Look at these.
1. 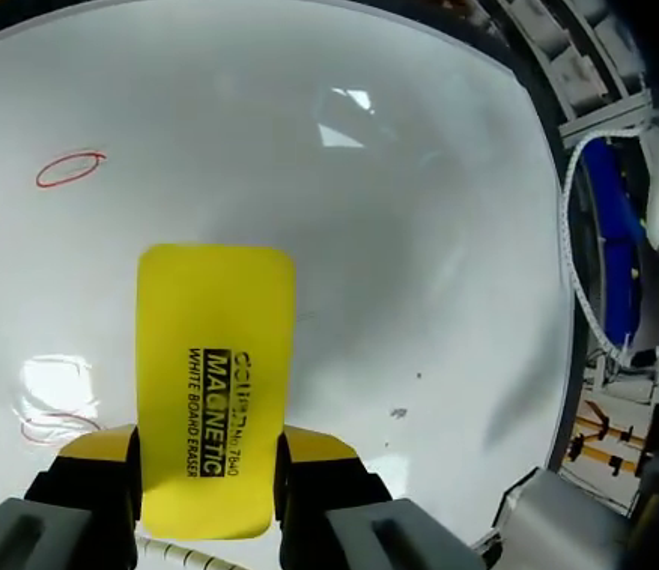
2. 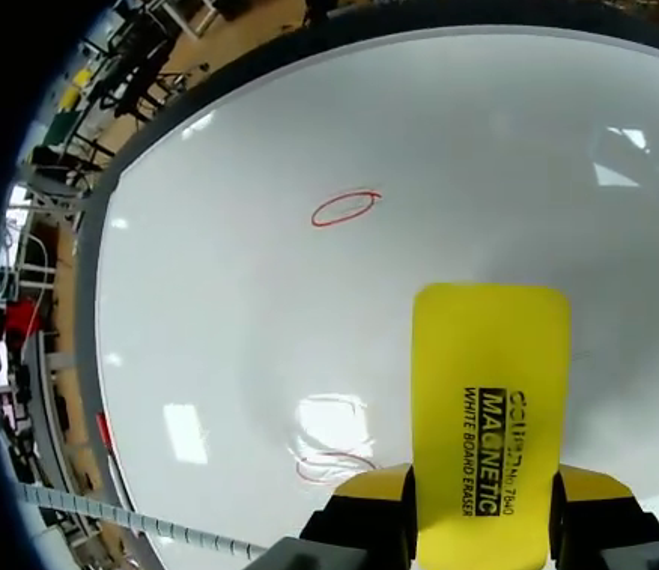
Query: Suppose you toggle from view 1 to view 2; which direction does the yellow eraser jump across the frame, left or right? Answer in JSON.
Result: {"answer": "right"}
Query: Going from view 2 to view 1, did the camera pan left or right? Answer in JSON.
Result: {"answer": "right"}
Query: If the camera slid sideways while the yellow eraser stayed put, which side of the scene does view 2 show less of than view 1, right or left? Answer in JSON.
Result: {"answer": "right"}
